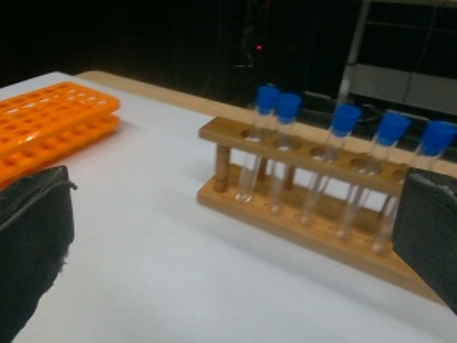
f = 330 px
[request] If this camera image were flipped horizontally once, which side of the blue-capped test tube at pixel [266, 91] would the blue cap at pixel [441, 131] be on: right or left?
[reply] left
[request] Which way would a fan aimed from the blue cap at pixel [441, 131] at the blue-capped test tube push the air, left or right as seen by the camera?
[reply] left
